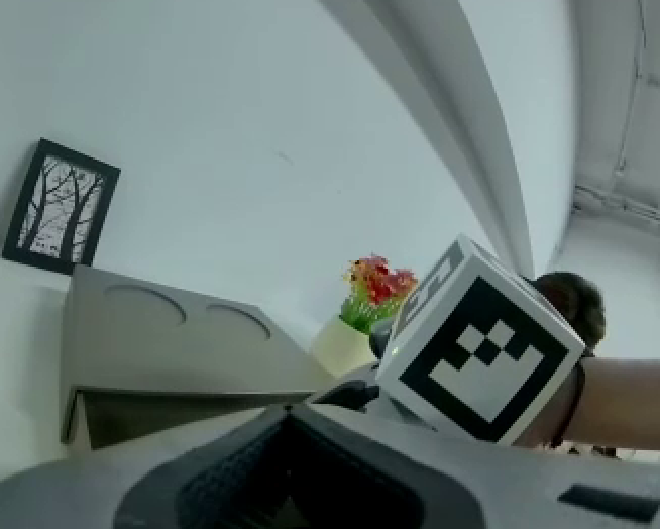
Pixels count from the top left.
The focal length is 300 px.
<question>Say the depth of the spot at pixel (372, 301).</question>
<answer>about 41.2 cm</answer>
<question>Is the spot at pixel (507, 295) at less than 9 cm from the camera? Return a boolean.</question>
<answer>false</answer>
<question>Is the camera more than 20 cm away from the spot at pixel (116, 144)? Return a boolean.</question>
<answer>true</answer>
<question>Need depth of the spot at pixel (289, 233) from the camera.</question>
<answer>about 60.9 cm</answer>
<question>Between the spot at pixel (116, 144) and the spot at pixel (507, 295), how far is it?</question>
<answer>about 44.9 cm</answer>
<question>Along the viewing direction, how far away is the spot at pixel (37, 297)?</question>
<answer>about 23.1 cm</answer>
